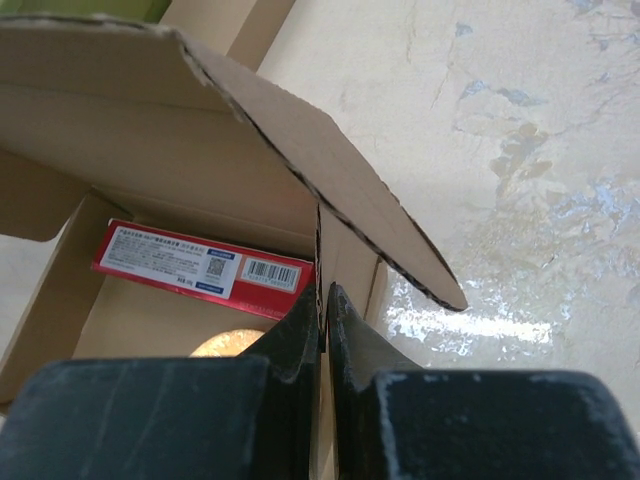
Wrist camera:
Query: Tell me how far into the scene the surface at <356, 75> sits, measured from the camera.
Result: Depth: 15.3 in.
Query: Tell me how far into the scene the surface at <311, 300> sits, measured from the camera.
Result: Depth: 4.9 in.
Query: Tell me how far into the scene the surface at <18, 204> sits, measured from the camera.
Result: Depth: 11.5 in.
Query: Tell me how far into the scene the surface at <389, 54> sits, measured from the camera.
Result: Depth: 15.3 in.
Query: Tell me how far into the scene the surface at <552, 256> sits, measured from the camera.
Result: Depth: 12.0 in.
